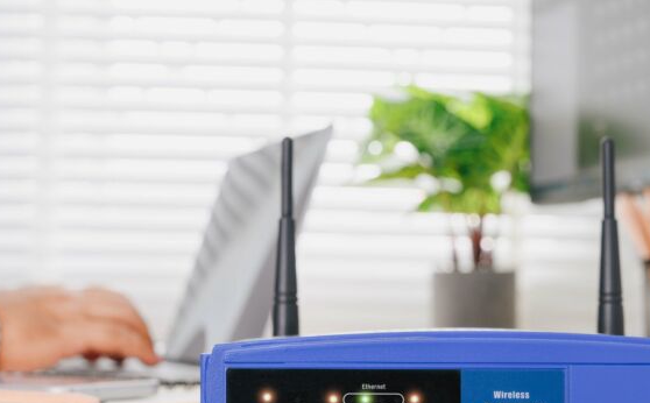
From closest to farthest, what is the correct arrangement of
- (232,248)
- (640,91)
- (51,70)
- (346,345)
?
1. (346,345)
2. (232,248)
3. (640,91)
4. (51,70)

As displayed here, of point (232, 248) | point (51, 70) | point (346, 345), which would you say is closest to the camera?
point (346, 345)

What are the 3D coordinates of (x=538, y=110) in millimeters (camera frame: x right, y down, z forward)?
(316, -135, 1472)

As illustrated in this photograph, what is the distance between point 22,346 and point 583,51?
838 millimetres

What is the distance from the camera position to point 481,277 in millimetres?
1393

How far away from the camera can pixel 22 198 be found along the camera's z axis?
176cm

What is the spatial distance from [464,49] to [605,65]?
1.71 ft

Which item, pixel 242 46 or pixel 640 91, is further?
pixel 242 46

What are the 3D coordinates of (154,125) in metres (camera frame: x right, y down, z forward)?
(-0.30, -0.13, 1.76)

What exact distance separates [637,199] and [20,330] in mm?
783

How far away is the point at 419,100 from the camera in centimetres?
148

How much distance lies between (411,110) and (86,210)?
0.63 metres

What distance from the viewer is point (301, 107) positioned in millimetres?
1787

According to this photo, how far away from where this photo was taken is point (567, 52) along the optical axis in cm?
141

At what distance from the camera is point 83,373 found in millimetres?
818

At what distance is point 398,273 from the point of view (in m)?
1.79

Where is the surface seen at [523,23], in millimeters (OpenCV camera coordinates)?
(368, -329, 1850)

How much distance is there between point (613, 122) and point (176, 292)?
819 millimetres

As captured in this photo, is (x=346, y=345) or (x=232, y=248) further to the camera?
(x=232, y=248)

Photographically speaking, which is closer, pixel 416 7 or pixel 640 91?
pixel 640 91

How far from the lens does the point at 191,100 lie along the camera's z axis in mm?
1778

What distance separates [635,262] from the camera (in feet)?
5.73

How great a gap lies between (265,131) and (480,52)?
1.40 feet
